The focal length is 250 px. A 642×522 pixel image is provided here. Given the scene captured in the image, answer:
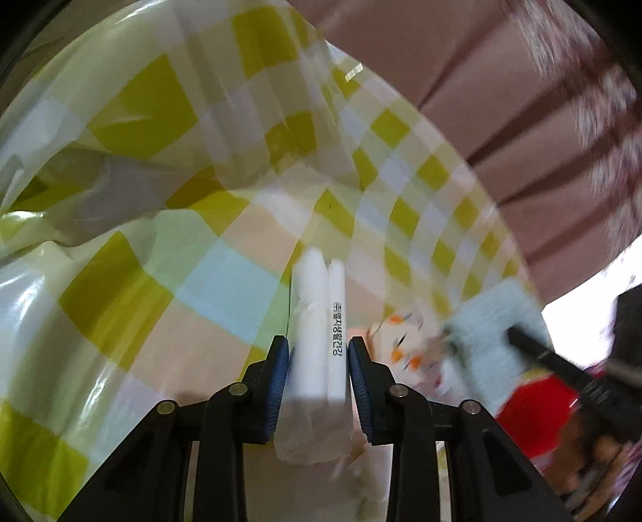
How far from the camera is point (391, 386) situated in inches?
3.25

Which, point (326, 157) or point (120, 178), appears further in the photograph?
point (326, 157)

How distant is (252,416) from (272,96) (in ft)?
0.71

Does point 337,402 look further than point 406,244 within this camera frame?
No

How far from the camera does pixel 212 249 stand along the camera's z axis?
0.538 feet

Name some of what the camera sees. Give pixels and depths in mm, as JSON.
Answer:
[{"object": "checked tablecloth", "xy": [160, 281], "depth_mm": 130}, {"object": "white packet", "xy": [321, 341], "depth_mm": 125}]

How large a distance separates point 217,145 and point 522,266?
27.31 inches

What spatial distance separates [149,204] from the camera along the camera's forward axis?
13.5cm

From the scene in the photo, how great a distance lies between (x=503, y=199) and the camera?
0.40 m

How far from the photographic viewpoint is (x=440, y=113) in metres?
0.34

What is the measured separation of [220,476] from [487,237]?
57.6 centimetres

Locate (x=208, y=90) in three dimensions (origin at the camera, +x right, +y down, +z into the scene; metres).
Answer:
(-0.069, -0.118, 0.113)

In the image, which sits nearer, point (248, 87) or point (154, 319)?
point (154, 319)

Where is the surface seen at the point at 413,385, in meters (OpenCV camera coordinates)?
(0.083, 0.094, 0.190)

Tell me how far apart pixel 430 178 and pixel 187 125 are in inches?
15.66

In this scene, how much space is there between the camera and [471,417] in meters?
0.06

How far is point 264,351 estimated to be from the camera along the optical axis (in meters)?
0.15

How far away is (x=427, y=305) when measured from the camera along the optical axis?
32.6 centimetres
